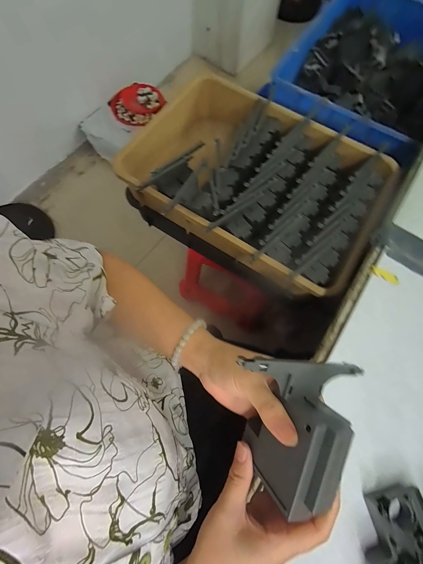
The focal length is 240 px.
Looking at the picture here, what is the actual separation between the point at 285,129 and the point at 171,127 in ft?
0.889

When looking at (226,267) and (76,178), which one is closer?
(226,267)

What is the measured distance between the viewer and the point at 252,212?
0.499 metres

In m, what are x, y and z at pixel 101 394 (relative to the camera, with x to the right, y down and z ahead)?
(-0.079, 0.081, 0.174)

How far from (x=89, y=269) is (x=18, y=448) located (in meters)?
0.146

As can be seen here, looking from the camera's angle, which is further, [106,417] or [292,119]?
[292,119]

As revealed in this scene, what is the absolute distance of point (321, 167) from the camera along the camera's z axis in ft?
1.648

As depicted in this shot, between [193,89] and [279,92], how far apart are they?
0.768 ft

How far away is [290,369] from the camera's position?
191 millimetres

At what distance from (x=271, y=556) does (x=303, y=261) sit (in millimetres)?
370

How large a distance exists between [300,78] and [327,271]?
0.695 m

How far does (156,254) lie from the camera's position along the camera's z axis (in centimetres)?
118.6

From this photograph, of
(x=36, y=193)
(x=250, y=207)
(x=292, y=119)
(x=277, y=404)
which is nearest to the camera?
(x=277, y=404)

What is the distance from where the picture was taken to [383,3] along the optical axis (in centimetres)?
79.7

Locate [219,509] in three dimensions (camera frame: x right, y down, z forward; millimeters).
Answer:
(7, 190, 200)

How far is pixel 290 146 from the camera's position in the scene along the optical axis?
53.1 cm

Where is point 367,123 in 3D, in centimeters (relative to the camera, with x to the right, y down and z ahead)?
(38.1, -38.7, 60.1)

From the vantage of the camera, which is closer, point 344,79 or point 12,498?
point 12,498

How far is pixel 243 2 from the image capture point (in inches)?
57.91

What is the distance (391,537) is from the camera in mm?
267

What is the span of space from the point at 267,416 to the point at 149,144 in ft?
2.002

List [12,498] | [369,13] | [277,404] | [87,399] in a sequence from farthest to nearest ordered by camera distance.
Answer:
[369,13], [277,404], [87,399], [12,498]

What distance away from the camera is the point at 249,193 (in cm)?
47.8
